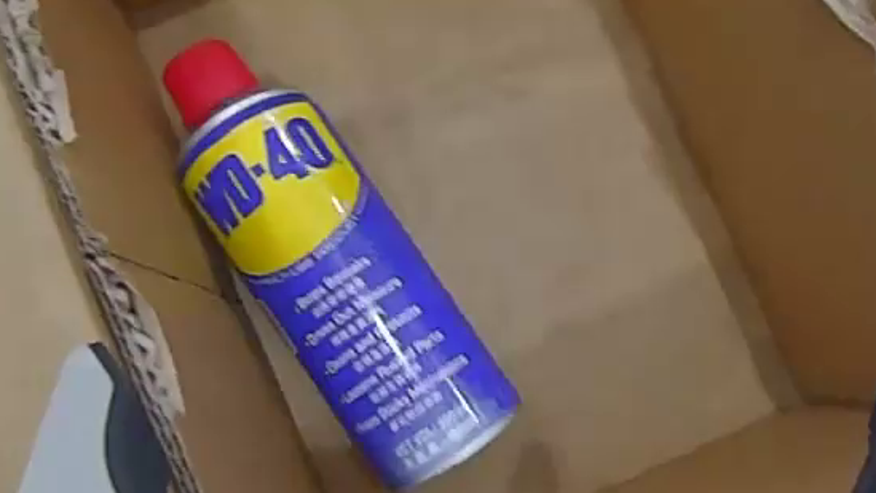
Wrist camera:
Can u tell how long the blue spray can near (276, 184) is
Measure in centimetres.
about 19.3 centimetres
